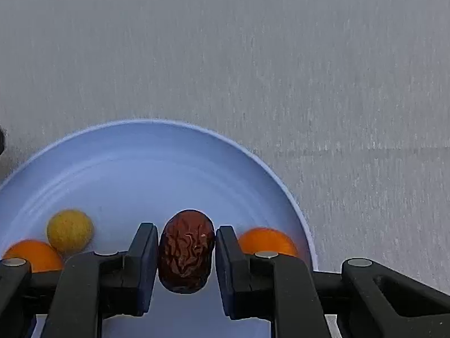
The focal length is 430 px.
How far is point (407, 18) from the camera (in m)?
0.310
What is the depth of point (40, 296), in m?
0.083
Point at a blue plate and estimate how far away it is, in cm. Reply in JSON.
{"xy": [126, 174], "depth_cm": 26.1}
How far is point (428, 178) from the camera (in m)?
0.232
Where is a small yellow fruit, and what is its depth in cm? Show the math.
Pixel: (70, 230)
Edges: (53, 247), (86, 214)
Apparent size = √((86 - 53)² + (247 - 214)²) = 47 px
True size ≈ 2.7 cm
Depth = focal length × true size / apparent size = 430 × 2.7 / 47 = 24.7 cm
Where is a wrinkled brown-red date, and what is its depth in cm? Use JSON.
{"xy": [186, 243], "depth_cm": 13.1}
